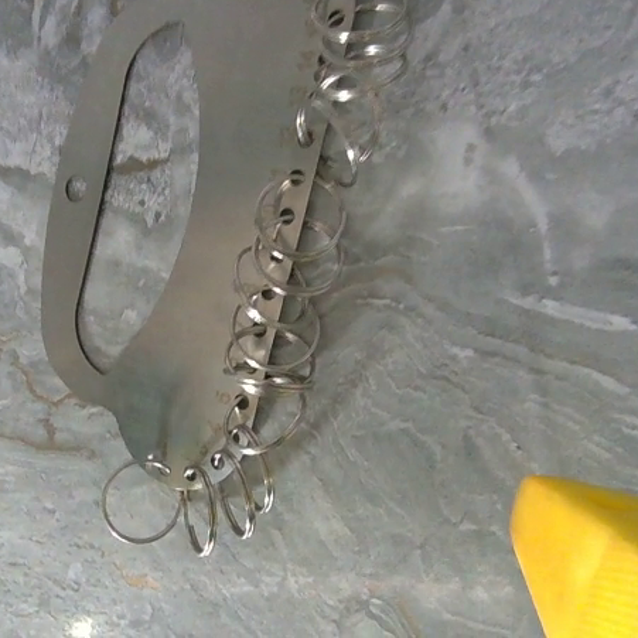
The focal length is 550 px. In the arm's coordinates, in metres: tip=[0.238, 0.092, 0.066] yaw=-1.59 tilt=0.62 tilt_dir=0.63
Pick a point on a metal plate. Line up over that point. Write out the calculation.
Metal plate: pixel (167, 389)
Where the gripper would land: (326, 443)
Gap right in the picture: about -0.045 m
Gap up in the picture: about 0.013 m
Picture right, in the arm's axes = (cos(yaw), sin(yaw)) = (cos(-1.59), sin(-1.59)) = (-0.019, -1.000)
Picture up, in the arm's axes = (-sin(yaw), cos(yaw)) = (1.000, -0.019)
Move = gap right * picture right + gap up * picture up = -0.045 * (-0.019, -1.000) + 0.013 * (1.000, -0.019) = (0.014, 0.045) m
New position = tip + move = (0.238, 0.092) + (0.014, 0.045) = (0.252, 0.137) m
Length of the move = sqrt(0.014^2 + 0.045^2) = 0.047 m
Already lined up (within 0.02 m)? 0.047 >= 0.02, so no
